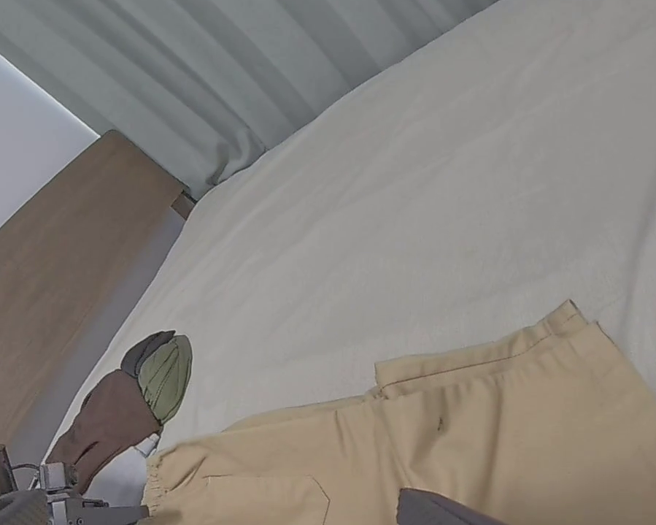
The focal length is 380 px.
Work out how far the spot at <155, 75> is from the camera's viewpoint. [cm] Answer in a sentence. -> The spot at <155, 75> sits 117.1 cm from the camera.
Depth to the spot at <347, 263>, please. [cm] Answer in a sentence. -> The estimated depth of the spot at <347, 263> from the camera is 50.2 cm.
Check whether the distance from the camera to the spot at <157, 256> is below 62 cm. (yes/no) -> No
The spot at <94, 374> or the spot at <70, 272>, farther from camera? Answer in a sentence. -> Comparing the spot at <94, 374> with the spot at <70, 272>, the object at greater depth is the spot at <70, 272>.
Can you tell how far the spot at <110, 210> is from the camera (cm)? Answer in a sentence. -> From the lens, the spot at <110, 210> is about 117.2 cm away.
